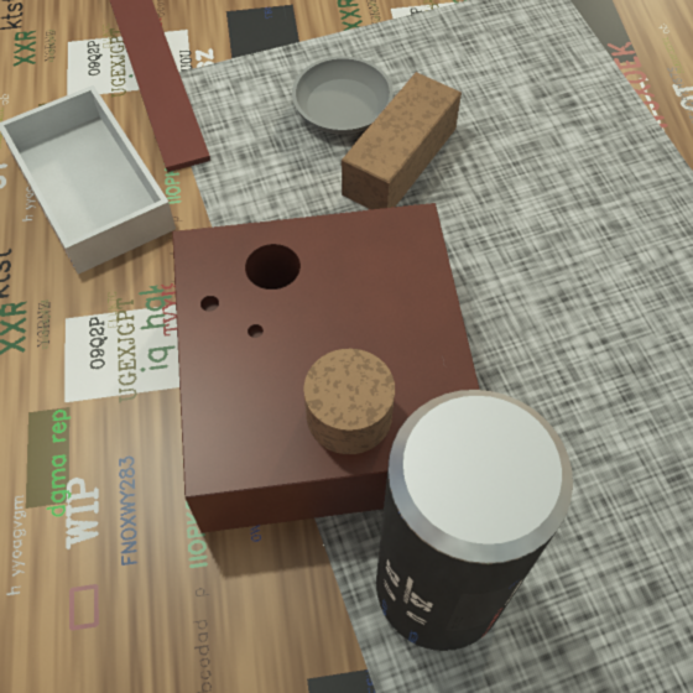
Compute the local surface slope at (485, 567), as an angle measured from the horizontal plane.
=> 88 degrees
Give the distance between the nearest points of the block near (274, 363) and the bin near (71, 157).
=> 3 cm
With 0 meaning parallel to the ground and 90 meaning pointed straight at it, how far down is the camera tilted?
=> 60 degrees
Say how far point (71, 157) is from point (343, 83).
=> 16 cm
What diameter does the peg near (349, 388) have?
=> 3 cm
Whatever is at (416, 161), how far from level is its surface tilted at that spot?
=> 90 degrees
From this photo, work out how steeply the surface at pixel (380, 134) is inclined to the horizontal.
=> 0 degrees
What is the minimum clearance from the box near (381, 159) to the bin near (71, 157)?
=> 9 cm
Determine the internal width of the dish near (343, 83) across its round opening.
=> 5 cm
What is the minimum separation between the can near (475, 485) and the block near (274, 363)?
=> 1 cm
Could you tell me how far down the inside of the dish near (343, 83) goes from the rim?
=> 1 cm
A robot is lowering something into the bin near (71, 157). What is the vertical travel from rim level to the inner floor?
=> 2 cm
